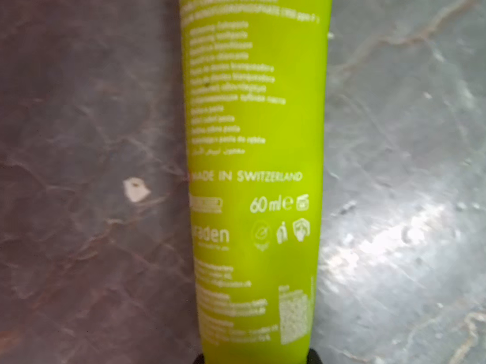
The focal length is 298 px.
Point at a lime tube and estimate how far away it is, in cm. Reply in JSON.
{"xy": [253, 164], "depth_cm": 6.9}
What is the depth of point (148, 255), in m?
0.095
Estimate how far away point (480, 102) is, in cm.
9.0
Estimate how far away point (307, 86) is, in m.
0.072
